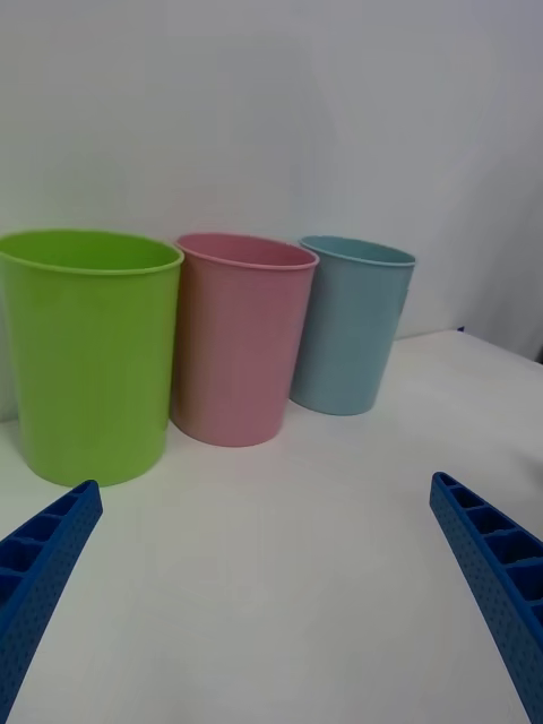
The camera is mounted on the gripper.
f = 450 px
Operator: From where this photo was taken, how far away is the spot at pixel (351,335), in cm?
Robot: approximately 58.3 cm
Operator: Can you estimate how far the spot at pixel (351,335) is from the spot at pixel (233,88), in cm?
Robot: approximately 33.2 cm
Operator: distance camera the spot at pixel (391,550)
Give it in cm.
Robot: approximately 41.6 cm
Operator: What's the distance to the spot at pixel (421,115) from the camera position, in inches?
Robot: approximately 28.7 in
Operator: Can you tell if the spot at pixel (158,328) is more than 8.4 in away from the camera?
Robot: yes
